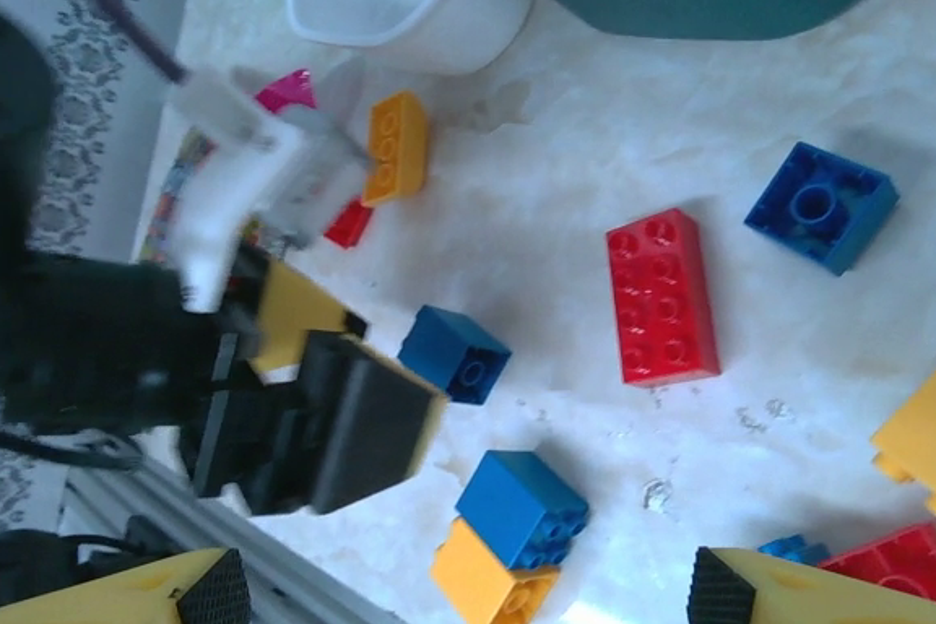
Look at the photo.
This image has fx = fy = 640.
Q: Which direction, left or right, would you tug the blue lego at <826, 205> to get it farther from the middle of the image? Format: JSON
A: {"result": "right"}
Q: Suppose the image is rotated so its left edge becomes the top edge. Would the blue lego at <826, 205> be below or above the red lego at <667, 335>? Format: JSON
A: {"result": "below"}
Q: If someone named the wrong side of the blue brick at <446, 348> for the red lego at <667, 335> from the camera's view, which side would the error say: right or left? Format: JSON
A: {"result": "left"}
